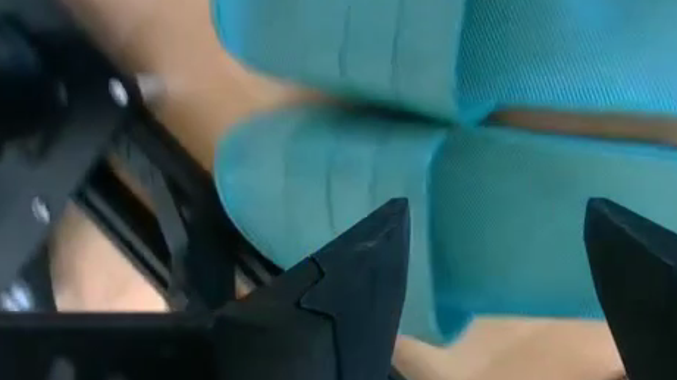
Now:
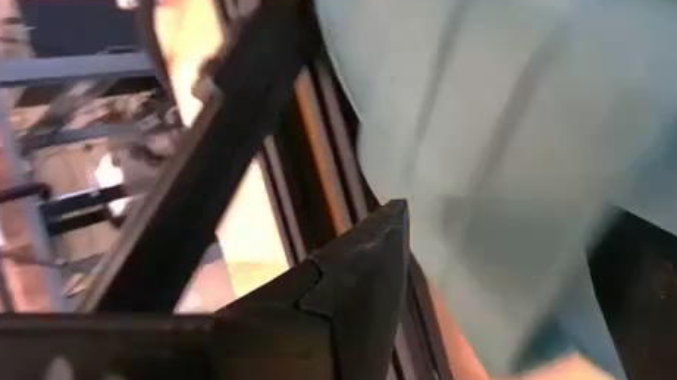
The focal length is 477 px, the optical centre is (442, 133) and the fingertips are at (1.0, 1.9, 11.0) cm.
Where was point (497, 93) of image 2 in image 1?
[363, 201]
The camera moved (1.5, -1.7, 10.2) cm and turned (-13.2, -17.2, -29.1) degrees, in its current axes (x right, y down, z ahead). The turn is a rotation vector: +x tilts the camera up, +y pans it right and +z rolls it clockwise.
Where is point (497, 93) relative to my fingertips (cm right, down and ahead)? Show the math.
In image 1: (363, 201)
Lens distortion: small, but the shift is too small to rely on once the turn is undone
Depth ~ 10.1 cm
Right of the camera = (x - centre x) * depth / focal length = (497 - 442) * 10.1 / 477 = 1.2 cm
Down from the camera = (y - centre y) * depth / focal length = (93 - 133) * 10.1 / 477 = -0.8 cm
Offset = (right, down, depth) - fingertips = (1.2, -0.8, 10.1) - (1.0, 1.9, 11.0) = (0.2, -2.7, -0.9) cm
Between the fingers? no
